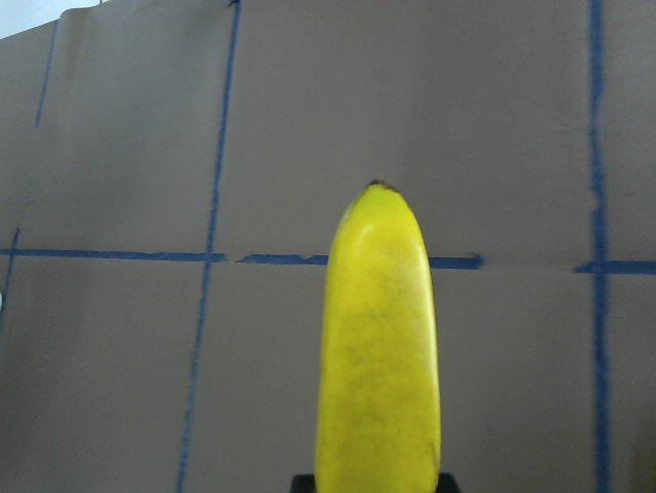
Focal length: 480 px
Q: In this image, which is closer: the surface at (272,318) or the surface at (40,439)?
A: surface at (272,318)
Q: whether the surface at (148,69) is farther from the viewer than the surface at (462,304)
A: Yes
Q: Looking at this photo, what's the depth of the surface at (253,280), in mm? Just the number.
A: 517
